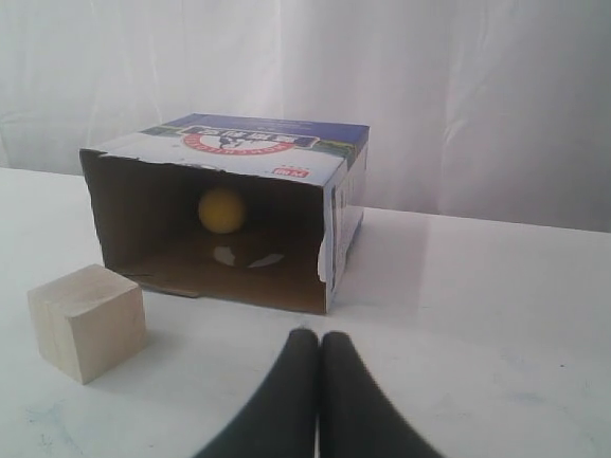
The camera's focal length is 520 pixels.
Query: If the pale wooden cube at (89,321) tows the yellow tennis ball behind it, which way is the pair heading in the image, right or left?
A) right
B) left
Result: B) left
Query: If the photo were rotated 90 degrees clockwise, which would be further right: the yellow tennis ball or the pale wooden cube at (89,321)?
A) the yellow tennis ball
B) the pale wooden cube
Result: A) the yellow tennis ball
Query: In a camera frame with z pointing forward, is the z-offset from the yellow tennis ball to the pale wooden cube at (89,321) negative or positive?
A) positive
B) negative
Result: B) negative
Query: If you extend the line from the pale wooden cube at (89,321) through the yellow tennis ball beyond the yellow tennis ball, does it keep heading right or left horizontally?
A) left
B) right
Result: B) right
Query: Would the pale wooden cube at (89,321) need a longer hook than the yellow tennis ball to pull it in to the camera?
A) no
B) yes
Result: A) no
